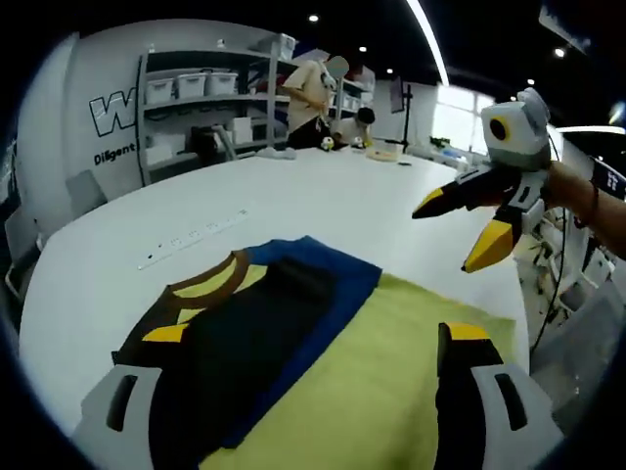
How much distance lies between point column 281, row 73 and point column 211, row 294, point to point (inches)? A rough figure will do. 134
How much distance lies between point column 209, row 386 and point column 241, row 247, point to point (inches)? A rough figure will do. 9
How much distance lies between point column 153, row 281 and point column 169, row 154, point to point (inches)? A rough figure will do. 72
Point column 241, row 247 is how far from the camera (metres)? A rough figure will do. 0.33
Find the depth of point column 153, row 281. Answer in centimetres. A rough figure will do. 23
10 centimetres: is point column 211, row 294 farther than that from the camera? Yes
